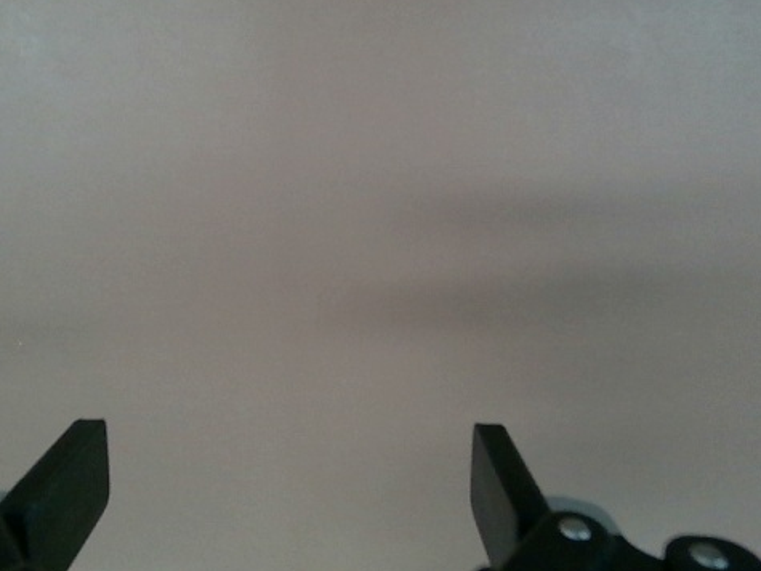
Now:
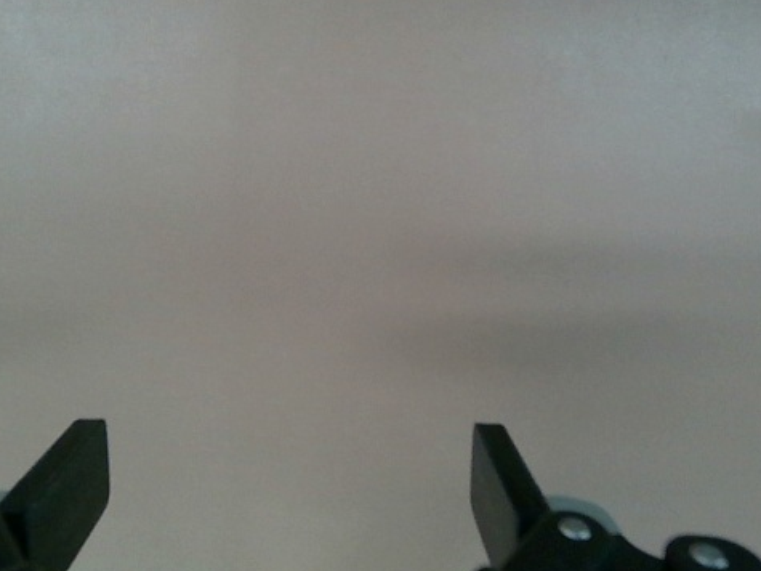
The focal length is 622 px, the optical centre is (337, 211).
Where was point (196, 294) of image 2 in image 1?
[245, 323]
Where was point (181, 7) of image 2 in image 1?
[208, 15]
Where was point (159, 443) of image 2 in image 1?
[217, 481]
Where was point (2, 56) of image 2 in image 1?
[17, 84]
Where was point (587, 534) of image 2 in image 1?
on the gripper
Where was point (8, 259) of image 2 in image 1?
[42, 301]
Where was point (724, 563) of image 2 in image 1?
on the gripper
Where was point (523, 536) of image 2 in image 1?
on the gripper
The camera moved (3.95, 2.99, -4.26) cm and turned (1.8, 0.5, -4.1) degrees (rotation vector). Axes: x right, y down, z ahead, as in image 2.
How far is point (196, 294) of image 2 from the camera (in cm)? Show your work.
In image 1: (245, 323)
Lens distortion: small
With the camera's turn undone = (245, 323) rotated by (-1.8, -0.5, 4.1) degrees = (230, 336)
Disparity in y = 336 - 294 = 42 px
Pixels from centre = 336 - 211 = 125 px
Depth = (focal length * move down - pixels from centre * move ahead) / disparity = (622 * 2.99 - 125 * (-4.26)) / 42 = (1859.78 - (-532.5)) / 42 = 2392.28 / 42 = 57.0 cm
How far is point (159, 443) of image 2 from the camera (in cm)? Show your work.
In image 1: (217, 481)
Lens distortion: small
With the camera's turn undone = (217, 481) rotated by (-1.8, -0.5, 4.1) degrees = (190, 495)
Disparity in y = 495 - 443 = 52 px
Pixels from centre = 495 - 211 = 284 px
Depth = (focal length * move down - pixels from centre * move ahead) / disparity = (622 * 2.99 - 284 * (-4.26)) / 52 = (1859.78 - (-1209.84)) / 52 = 3069.62 / 52 = 59.0 cm
